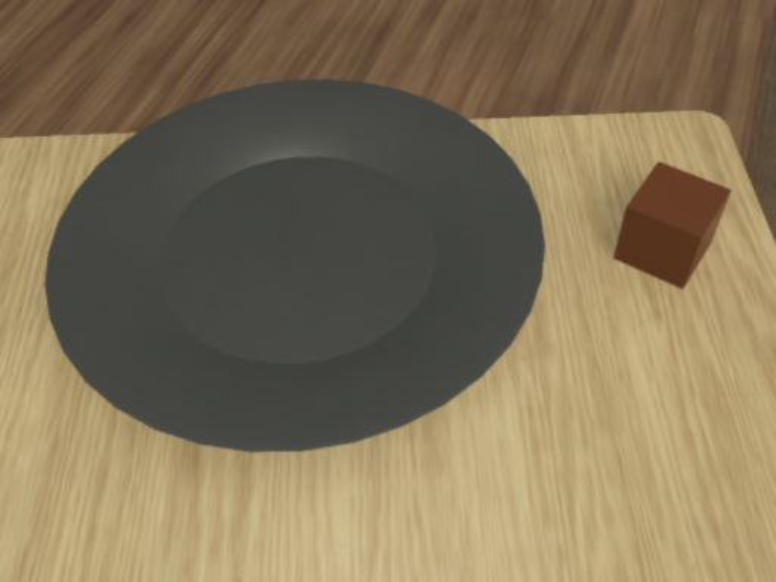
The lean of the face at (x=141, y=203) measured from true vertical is 75 degrees.
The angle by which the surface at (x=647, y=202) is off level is 0 degrees.
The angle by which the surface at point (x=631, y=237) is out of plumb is 0 degrees.
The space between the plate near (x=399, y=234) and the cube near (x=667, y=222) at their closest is 3 cm.
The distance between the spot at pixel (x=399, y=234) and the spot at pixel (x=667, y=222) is 11 cm.
